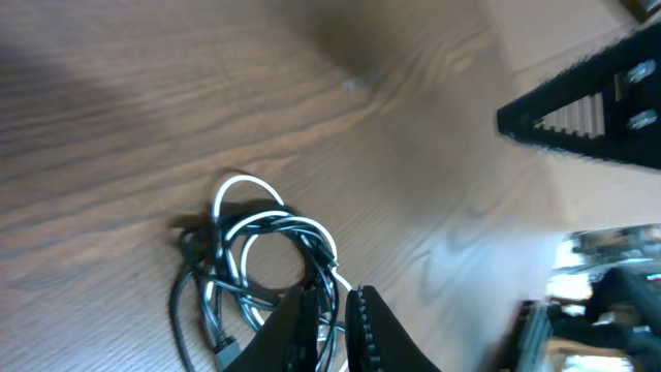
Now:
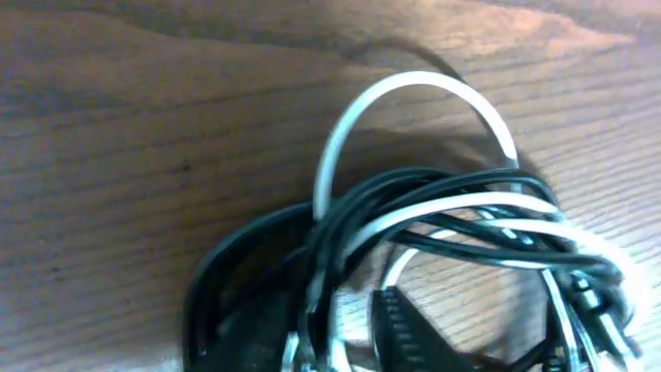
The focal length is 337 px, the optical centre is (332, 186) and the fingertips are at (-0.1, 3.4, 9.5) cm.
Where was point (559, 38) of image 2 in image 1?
[268, 168]
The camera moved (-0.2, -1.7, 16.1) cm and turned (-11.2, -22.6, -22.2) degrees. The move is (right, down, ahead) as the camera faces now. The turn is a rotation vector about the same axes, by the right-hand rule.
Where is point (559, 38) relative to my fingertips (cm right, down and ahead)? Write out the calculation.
In image 1: (268, 168)
Lens distortion: small
With the camera's turn undone = (268, 168) rotated by (11.2, 22.6, 22.2) degrees = (425, 103)
Parallax in x = 425 - 559 = -134 px
Pixels from centre = 425 - 332 = 93 px
Depth = (focal length × move right - pixels from centre × move ahead) / parallax = (337 × (-0.2) - 93 × 16.1) / (-134) = (-67.4 - 1497.3) / (-134) = -1564.7 / (-134) = 11.7 cm
Right of the camera = (x - centre x) × depth / focal length = (559 - 332) × 11.7 / 337 = 7.9 cm
Down from the camera = (y - centre y) × depth / focal length = (38 - 186) × 11.7 / 337 = -5.1 cm
Offset = (right, down, depth) - fingertips = (7.9, -5.1, 11.7) - (-0.1, 3.4, 9.5) = (8.0, -8.5, 2.2) cm
Between the fingers? no
